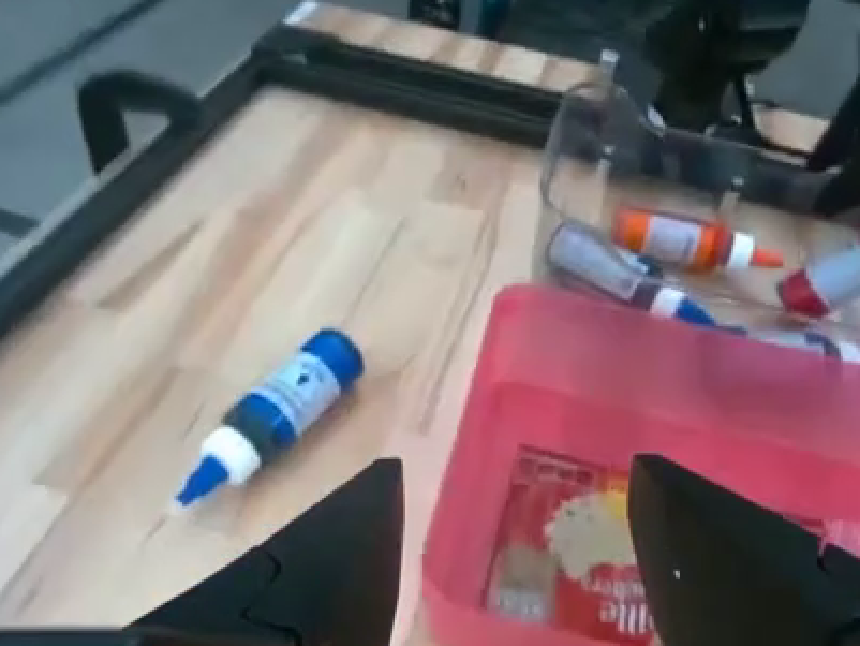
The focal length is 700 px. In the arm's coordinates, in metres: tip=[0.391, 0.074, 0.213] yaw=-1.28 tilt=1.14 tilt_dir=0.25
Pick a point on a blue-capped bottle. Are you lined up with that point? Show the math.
Blue-capped bottle: pixel (275, 408)
Going straight down, the gripper lands: below the picture
Gap right in the picture ≈ -0.090 m
Gap up in the picture ≈ 0.168 m
Picture right, in the arm's axes = (cos(yaw), sin(yaw)) = (cos(-1.28), sin(-1.28)) = (0.287, -0.958)
Picture up, in the arm's axes = (-sin(yaw), cos(yaw)) = (0.958, 0.287)
Move = gap right × picture right + gap up × picture up = -0.090 × (0.287, -0.958) + 0.168 × (0.958, 0.287) = (0.135, 0.134) m
Target = tip + move = (0.391, 0.074) + (0.135, 0.134) = (0.526, 0.208) m
Length of the move = √(0.135² + 0.134²) = 0.190 m
Lined up (within 0.02 m)? 0.190 ≥ 0.02, so no
